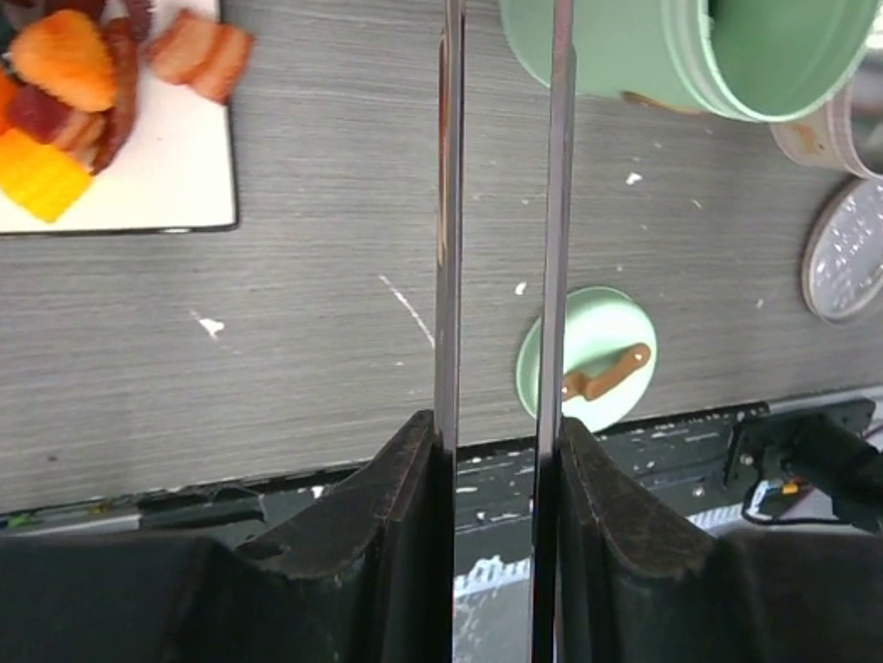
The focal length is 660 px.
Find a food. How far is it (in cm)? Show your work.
Position in the image: (59, 53)
Edges: (36, 83), (107, 48)
Apparent size = √((107 − 36)² + (83 − 48)²) = 79 px
Actual size ≈ 2.8 cm
Distance from the camera = focal length × actual size / apparent size = 660 × 2.8 / 79 = 23.4 cm
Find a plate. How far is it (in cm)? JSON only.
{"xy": [169, 182], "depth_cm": 30.0}
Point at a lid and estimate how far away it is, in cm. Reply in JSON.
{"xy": [863, 244], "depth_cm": 58.4}
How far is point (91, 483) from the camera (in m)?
0.357
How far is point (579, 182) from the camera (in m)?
0.425
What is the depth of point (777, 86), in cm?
29.4
